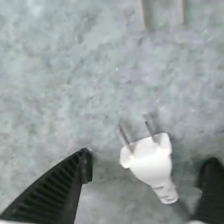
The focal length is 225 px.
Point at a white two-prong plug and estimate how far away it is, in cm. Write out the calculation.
Pixel: (147, 160)
Opposite edges: (121, 165), (170, 159)
Apparent size = √((170 − 121)² + (165 − 159)²) = 49 px
Actual size ≈ 2.6 cm
Depth = focal length × actual size ÷ apparent size = 225 × 2.6 ÷ 49 = 11.9 cm
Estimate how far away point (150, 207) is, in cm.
14.6
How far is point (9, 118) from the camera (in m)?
0.118
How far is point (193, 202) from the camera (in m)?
0.144
